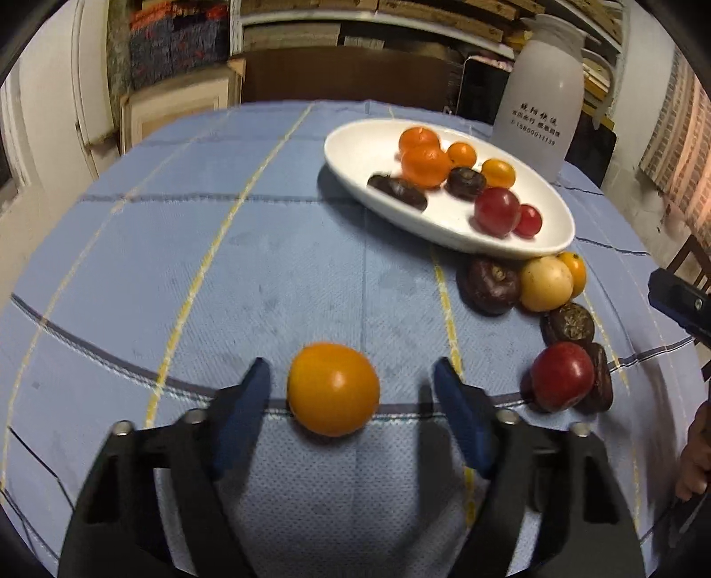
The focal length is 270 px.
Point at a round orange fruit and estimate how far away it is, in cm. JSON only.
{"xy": [333, 388], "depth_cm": 9.3}
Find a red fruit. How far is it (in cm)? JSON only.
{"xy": [562, 376], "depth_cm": 10.0}
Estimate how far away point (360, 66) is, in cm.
79.4
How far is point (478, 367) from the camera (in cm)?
13.6
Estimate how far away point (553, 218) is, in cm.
21.8
